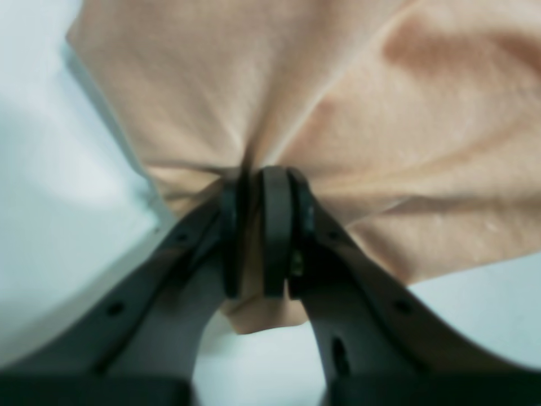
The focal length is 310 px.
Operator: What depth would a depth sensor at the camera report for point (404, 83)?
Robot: Approximately 12.0 cm
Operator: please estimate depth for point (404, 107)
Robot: Approximately 12.0 cm
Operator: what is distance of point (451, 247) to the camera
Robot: Approximately 13.2 cm
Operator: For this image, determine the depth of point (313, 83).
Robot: Approximately 11.0 cm
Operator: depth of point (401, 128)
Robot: Approximately 12.0 cm
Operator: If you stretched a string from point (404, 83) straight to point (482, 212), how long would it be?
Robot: Approximately 6.3 cm
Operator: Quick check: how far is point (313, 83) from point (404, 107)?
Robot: Approximately 3.8 cm
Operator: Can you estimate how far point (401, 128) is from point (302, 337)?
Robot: Approximately 9.4 cm
